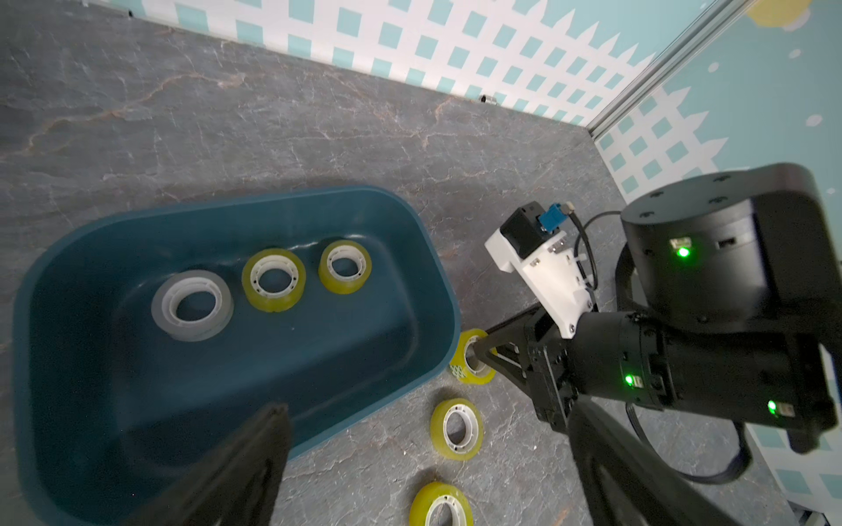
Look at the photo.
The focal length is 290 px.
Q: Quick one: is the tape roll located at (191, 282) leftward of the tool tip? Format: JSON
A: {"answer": true}
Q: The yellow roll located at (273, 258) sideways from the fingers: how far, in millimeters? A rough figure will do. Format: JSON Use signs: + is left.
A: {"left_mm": 130}
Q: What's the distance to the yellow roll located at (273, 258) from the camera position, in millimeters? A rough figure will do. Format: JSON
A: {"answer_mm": 253}
